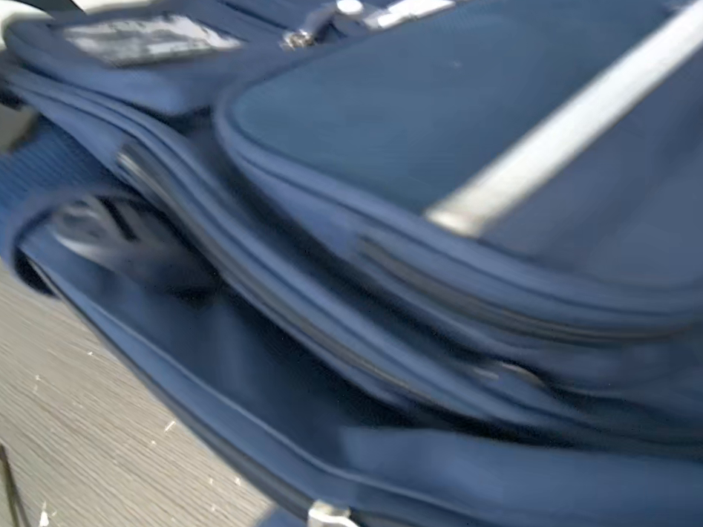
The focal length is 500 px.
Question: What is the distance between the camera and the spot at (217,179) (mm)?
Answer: It's roughly 136 millimetres from the lens.

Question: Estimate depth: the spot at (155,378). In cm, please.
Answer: 11.0 centimetres.

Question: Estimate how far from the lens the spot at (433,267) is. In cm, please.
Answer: 10.1 centimetres from the camera.

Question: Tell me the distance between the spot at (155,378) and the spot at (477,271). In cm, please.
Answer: The distance is about 7.3 centimetres.

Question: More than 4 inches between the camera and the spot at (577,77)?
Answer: yes

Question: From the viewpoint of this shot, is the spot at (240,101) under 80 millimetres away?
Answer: no

